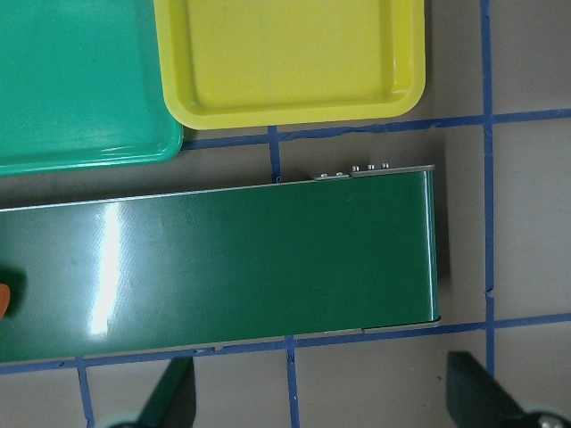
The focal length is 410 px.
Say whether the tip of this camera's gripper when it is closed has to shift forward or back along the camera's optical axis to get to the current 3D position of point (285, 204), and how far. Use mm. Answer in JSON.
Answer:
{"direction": "forward", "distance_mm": 231}

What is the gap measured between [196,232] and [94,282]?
0.110 meters

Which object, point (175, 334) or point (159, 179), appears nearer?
point (175, 334)

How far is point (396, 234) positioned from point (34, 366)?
0.435 meters

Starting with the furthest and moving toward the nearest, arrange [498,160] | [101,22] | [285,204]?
[498,160] → [101,22] → [285,204]

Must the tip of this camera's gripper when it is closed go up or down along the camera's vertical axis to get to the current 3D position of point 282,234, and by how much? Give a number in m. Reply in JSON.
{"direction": "up", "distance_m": 0.039}

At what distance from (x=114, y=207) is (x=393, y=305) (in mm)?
283

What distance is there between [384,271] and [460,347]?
177mm

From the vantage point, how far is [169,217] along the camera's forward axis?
39.0 cm

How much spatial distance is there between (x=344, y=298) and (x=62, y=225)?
0.910 feet

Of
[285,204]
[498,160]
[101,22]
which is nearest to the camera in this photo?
[285,204]

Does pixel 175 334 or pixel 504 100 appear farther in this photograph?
pixel 504 100

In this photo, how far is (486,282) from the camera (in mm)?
484

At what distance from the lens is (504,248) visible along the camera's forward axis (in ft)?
1.572

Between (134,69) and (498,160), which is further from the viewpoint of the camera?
(498,160)

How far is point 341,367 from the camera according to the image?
1.615ft

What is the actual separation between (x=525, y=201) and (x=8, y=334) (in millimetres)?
563

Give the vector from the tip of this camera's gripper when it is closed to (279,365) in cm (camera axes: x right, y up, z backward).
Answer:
(-2.1, -12.0, -32.8)

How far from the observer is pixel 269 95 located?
444 millimetres

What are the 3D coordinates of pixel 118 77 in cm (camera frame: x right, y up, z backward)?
(-17.8, 14.4, -43.6)

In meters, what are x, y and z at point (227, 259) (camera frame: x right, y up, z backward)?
(-0.058, -0.044, -0.398)

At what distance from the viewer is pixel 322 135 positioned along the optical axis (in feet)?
1.486

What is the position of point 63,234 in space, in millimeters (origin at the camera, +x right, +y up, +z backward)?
(-210, -19, -390)

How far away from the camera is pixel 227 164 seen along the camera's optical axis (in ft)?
1.490

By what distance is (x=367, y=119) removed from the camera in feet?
1.477

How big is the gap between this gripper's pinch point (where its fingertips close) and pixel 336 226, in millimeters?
243

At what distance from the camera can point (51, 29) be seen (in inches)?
16.79
